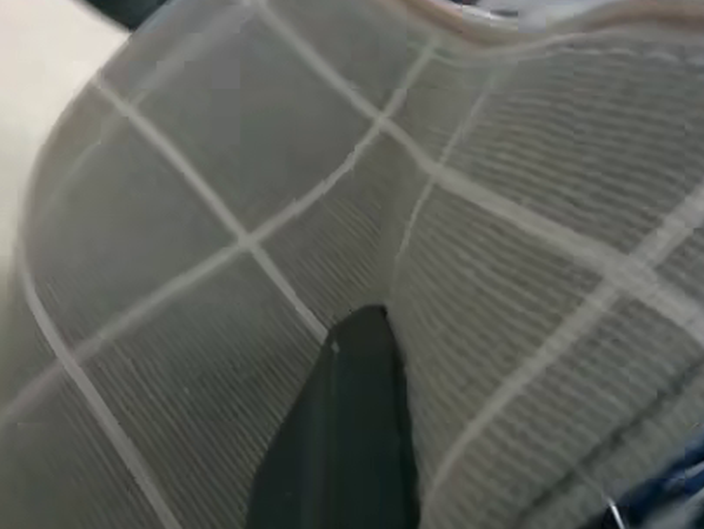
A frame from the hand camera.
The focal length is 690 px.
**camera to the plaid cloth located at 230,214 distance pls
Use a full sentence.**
Along the camera's viewing axis, the plaid cloth located at 230,214 is 11.7 centimetres out.

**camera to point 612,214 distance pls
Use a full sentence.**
Along the camera's viewing axis, point 612,214 is 6.1 centimetres out.

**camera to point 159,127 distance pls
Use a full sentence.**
Along the camera's viewing axis, point 159,127 is 13.5 centimetres out.

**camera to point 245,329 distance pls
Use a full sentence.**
Along the camera's viewing axis, point 245,329 is 10.2 centimetres out.

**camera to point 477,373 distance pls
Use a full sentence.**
Along the camera's viewing axis, point 477,373 is 6.2 centimetres out.

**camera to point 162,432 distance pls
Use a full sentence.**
Along the camera's viewing axis, point 162,432 is 9.4 centimetres out.

